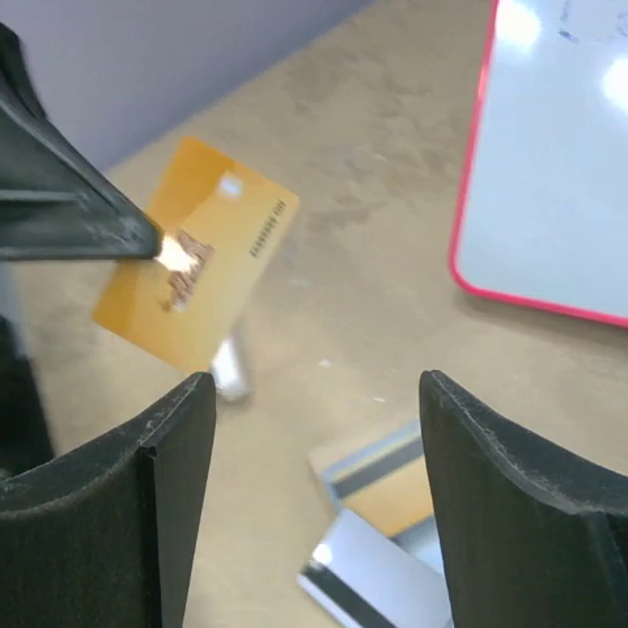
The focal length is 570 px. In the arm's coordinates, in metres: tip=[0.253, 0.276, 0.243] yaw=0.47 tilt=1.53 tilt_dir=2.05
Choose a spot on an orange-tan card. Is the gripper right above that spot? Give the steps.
Orange-tan card: pixel (174, 297)
Spot straight below the gripper: (430, 575)
Gap right in the picture ~ -0.071 m
Gap up in the picture ~ 0.071 m
Picture right, in the arm's axes = (cos(yaw), sin(yaw)) = (cos(0.47), sin(0.47)) = (0.892, 0.453)
Picture up, in the arm's axes = (-sin(yaw), cos(yaw)) = (-0.453, 0.892)
Move = gap right * picture right + gap up * picture up = -0.071 * (0.892, 0.453) + 0.071 * (-0.453, 0.892) = (-0.095, 0.031) m
Target = tip + move = (0.253, 0.276) + (-0.095, 0.031) = (0.158, 0.307) m
Distance to move = sqrt((-0.095)**2 + 0.031**2) = 0.100 m
Lined up (within 0.02 m)? 0.100 >= 0.02, so no
